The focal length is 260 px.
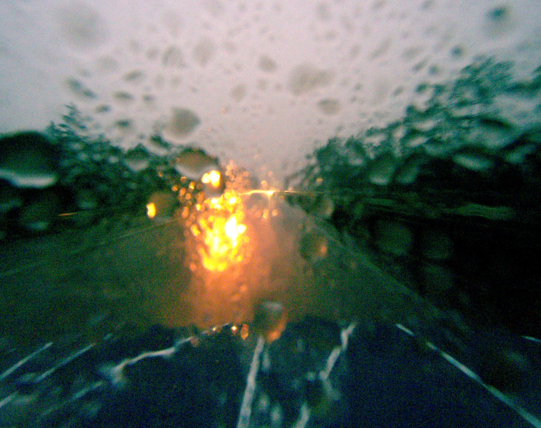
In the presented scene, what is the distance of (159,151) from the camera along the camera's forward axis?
4914cm

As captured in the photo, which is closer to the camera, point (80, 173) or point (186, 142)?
point (80, 173)

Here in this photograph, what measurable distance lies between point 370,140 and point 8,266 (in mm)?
80387

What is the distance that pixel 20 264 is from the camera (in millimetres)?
6641

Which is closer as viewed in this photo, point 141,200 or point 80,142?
point 141,200

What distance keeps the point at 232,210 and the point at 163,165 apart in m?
38.1

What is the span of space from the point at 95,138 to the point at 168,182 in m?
41.9

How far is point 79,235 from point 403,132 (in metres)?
63.5

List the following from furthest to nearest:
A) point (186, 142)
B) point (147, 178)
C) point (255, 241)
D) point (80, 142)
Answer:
1. point (80, 142)
2. point (147, 178)
3. point (186, 142)
4. point (255, 241)

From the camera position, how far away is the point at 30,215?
2384cm

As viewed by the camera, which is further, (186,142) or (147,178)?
(147,178)

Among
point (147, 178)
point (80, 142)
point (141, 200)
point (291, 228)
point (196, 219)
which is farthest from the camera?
point (80, 142)

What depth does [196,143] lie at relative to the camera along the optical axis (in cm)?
5128

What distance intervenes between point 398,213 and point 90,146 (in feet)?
263

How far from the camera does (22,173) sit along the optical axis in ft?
70.5

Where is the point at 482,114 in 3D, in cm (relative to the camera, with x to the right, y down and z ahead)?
(3166, -1486, 3827)

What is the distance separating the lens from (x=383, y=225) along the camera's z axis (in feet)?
32.0

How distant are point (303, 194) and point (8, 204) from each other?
2792 cm

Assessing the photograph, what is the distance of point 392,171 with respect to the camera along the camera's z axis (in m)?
67.7

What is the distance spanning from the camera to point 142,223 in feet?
47.2

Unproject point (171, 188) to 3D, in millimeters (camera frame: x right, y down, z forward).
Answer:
(-20336, -5342, 52875)

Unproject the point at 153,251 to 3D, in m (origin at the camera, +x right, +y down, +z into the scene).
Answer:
(-3.40, 1.07, 7.57)

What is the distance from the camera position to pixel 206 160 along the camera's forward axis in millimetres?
51180
